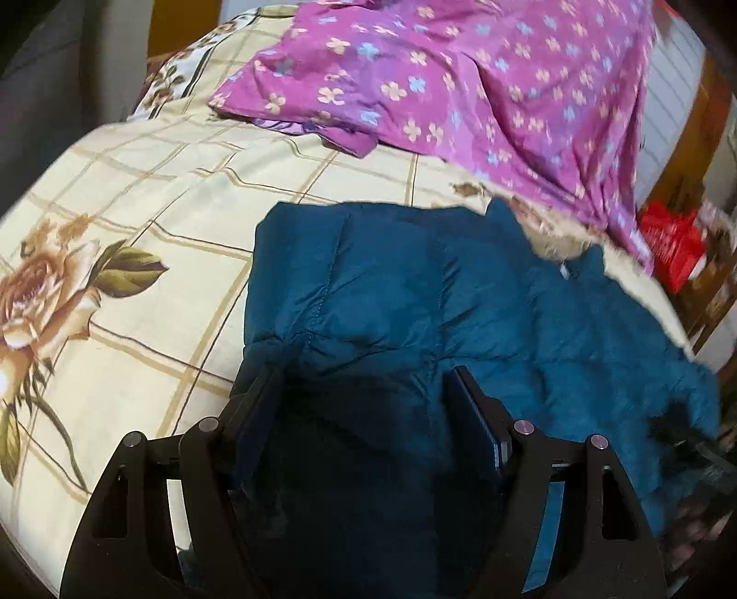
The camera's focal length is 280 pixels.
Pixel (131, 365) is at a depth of 12.1 centimeters.
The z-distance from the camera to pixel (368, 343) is 12.1 centimeters.
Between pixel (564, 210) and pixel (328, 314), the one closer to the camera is pixel (328, 314).
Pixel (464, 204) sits 33.6 centimeters from the camera.
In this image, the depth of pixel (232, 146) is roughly 30.0 centimeters.
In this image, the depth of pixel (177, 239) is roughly 18.7 centimeters.
